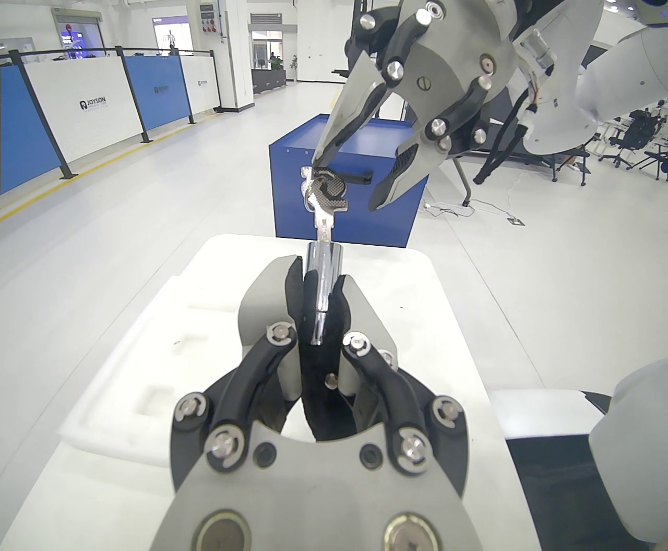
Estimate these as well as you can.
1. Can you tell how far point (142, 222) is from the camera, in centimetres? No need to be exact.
185 centimetres.
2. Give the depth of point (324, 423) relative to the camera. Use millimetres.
107 millimetres.
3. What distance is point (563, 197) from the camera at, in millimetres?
2701 millimetres.
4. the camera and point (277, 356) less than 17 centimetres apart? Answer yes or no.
Yes.
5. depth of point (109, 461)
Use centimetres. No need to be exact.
29 centimetres.
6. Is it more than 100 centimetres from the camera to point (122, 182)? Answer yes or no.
Yes.
